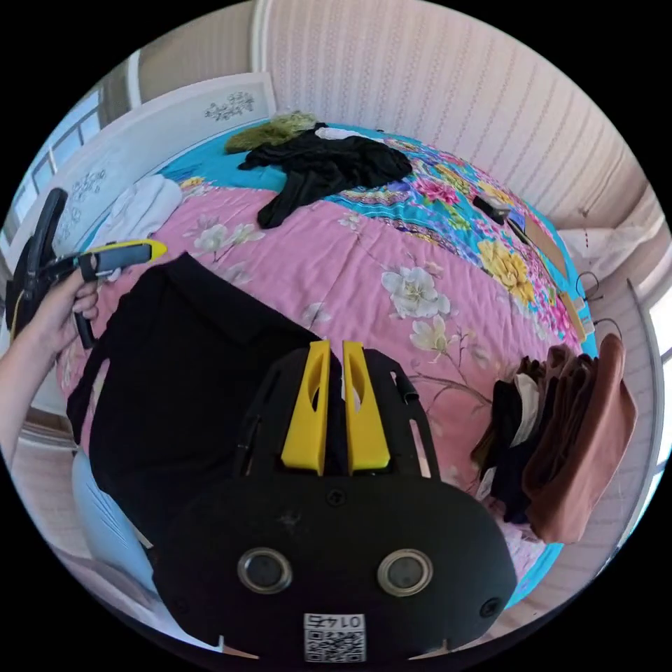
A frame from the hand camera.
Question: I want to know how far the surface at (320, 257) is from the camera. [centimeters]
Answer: around 33.0 centimeters

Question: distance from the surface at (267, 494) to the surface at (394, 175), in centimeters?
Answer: around 70.7 centimeters

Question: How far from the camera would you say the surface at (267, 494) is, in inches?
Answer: around 1.7 inches

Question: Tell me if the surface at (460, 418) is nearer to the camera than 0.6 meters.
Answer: yes

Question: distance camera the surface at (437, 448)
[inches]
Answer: around 9.4 inches

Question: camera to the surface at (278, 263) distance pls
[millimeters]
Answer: around 322 millimeters

